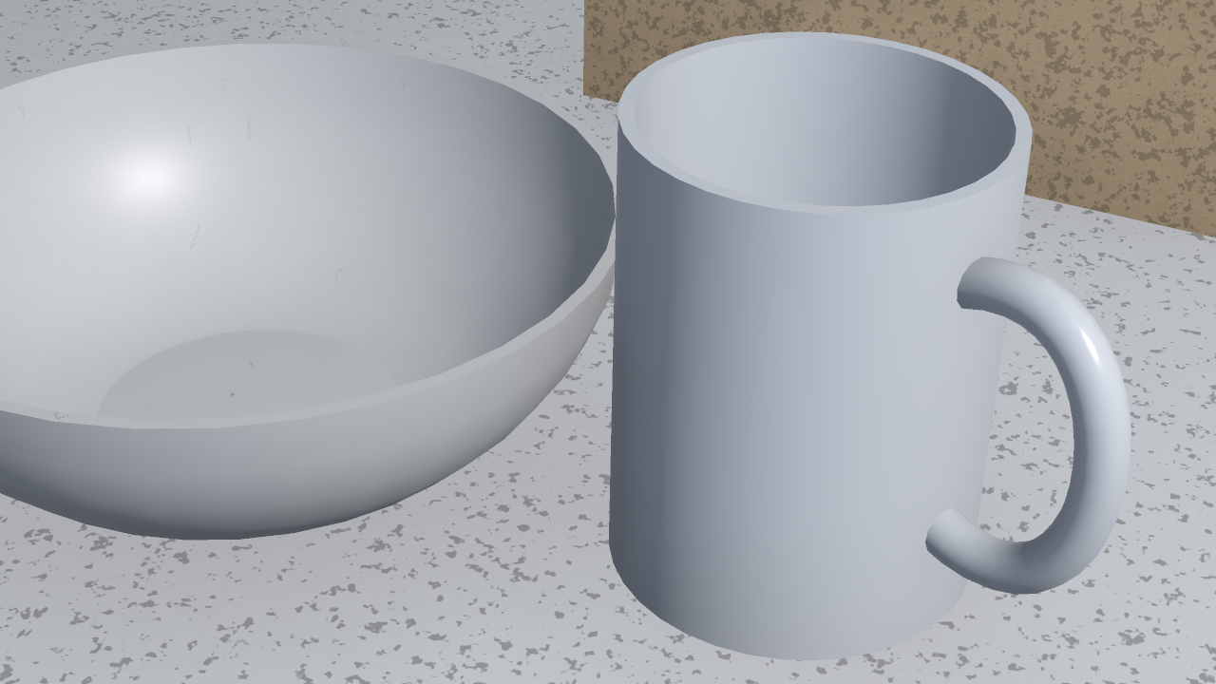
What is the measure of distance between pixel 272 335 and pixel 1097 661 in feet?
0.691

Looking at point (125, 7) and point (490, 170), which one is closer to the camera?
point (490, 170)

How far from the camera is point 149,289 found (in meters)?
0.504

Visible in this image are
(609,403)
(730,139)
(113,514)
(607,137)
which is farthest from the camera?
(607,137)

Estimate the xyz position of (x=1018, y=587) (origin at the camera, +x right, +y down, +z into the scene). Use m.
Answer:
(0.077, 0.046, 0.386)

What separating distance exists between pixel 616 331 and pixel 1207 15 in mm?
212

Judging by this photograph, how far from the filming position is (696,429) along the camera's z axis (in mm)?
386

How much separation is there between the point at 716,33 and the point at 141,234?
181 mm

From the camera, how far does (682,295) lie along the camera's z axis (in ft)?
1.227

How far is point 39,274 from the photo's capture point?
1.611 feet

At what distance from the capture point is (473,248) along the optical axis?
499 millimetres

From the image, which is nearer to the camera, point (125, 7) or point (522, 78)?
point (522, 78)

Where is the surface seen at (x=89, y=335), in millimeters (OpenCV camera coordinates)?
(-124, -1, 490)

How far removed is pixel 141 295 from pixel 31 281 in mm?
27

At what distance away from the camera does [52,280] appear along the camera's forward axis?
492 mm

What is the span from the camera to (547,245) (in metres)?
0.482

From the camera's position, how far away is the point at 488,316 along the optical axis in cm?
48.7
